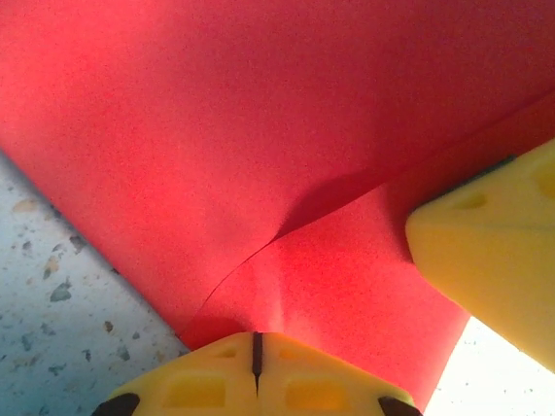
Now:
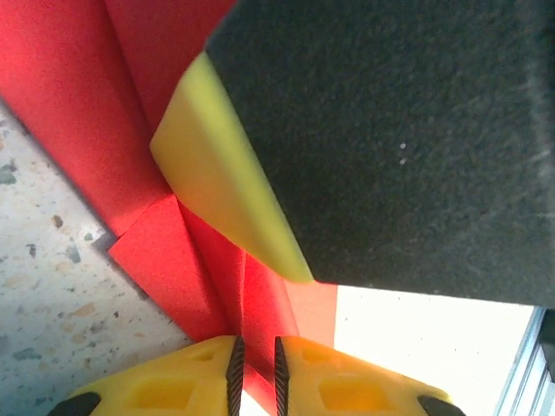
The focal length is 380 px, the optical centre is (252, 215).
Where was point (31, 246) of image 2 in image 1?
[87, 351]
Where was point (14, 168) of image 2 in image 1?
[69, 285]
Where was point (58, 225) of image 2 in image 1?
[109, 329]
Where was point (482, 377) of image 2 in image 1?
out of view
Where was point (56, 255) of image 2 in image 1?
[109, 356]
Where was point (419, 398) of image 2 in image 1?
on the gripper
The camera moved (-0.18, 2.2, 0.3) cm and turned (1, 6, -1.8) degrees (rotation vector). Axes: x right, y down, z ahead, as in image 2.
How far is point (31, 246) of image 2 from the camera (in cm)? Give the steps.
Match in image 1: (87, 351)
Lens distortion: small
With the camera's turn undone = (87, 351) rotated by (-1, -6, 1.8) degrees = (31, 360)
Parallax in y = 360 - 246 = 114 px
Pixels from centre = 360 - 215 = 145 px
Depth = (focal length * move down - pixels from centre * move ahead) / parallax = (380 * 2.2 - 145 * 0.3) / 114 = (836 - 43.5) / 114 = 792.5 / 114 = 7.0 cm
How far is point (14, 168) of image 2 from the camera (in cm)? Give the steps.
Match in image 1: (69, 285)
Lens distortion: small
With the camera's turn undone = (69, 285) rotated by (-1, -6, 1.8) degrees = (14, 289)
Parallax in y = 289 - 168 = 121 px
Pixels from centre = 289 - 215 = 74 px
Depth = (focal length * move down - pixels from centre * move ahead) / parallax = (380 * 2.2 - 74 * 0.3) / 121 = (836 - 22.2) / 121 = 813.8 / 121 = 6.7 cm
